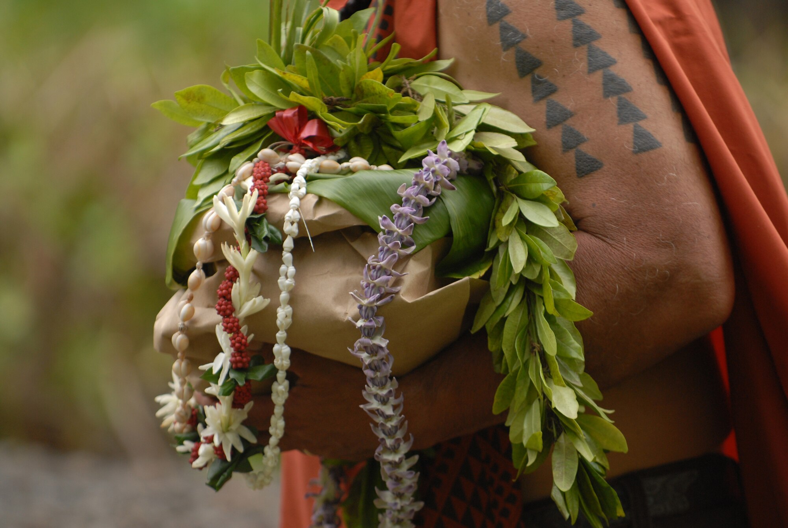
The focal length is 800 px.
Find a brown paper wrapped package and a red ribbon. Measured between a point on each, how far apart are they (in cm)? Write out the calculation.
Brown paper wrapped package: pixel (328, 294), depth ≈ 70.2 cm
Red ribbon: pixel (302, 130), depth ≈ 75.1 cm
Offset in the image plane ≈ 15.5 cm
Depth offset = 75.1 − 70.2 = 4.9 cm
Straight-line distance = √(offset in the image plane² + depth offset²) = √(15.5² + 4.9²) = 16.3 cm
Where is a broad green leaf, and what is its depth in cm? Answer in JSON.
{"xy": [441, 213], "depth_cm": 71.5}
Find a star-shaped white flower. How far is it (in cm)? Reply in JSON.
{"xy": [244, 283], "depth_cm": 70.1}
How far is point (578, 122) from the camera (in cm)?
75.8
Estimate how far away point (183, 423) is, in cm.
82.3
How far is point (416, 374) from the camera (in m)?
0.78
